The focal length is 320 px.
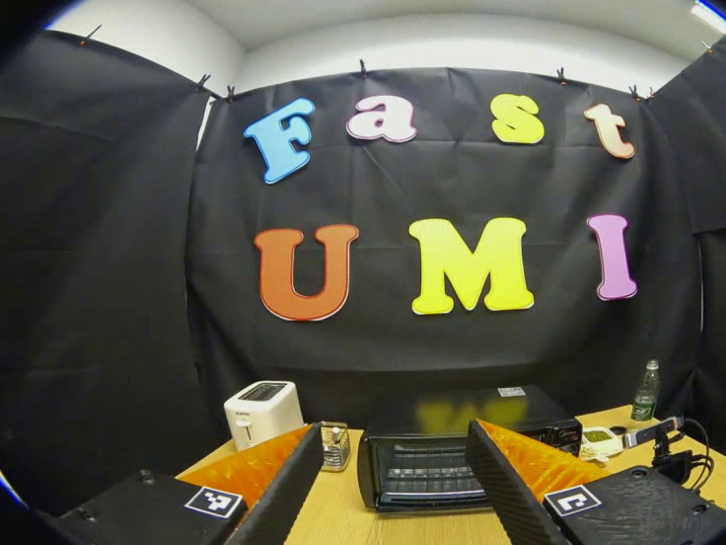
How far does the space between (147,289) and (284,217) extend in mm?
468

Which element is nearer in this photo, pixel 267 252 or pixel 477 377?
pixel 477 377

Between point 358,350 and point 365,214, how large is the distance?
42.6 centimetres

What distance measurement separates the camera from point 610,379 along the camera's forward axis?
25.74 inches

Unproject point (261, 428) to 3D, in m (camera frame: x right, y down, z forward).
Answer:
(-0.209, 0.341, 0.530)

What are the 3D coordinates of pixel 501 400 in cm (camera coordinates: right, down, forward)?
(23.0, 24.4, 45.4)

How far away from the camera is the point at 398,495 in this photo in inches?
14.93

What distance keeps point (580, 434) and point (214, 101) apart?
5.040 feet

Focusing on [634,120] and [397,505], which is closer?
[397,505]

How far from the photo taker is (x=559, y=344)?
0.700 m

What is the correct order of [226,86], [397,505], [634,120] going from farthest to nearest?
[226,86], [634,120], [397,505]

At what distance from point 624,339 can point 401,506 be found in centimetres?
79.3

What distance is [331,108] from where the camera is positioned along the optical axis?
94.3 cm

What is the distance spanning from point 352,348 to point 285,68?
1.332 m

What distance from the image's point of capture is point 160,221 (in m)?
0.773

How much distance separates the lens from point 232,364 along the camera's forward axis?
0.874 m

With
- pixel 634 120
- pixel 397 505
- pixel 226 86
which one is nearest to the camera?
pixel 397 505

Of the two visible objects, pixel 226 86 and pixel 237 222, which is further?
pixel 226 86

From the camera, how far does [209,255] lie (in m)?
0.868

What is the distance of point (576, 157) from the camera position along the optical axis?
775 millimetres

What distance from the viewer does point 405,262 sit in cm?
81.9

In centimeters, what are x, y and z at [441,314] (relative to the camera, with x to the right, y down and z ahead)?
(19.9, 12.1, 77.7)

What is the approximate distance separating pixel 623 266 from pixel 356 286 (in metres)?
0.783
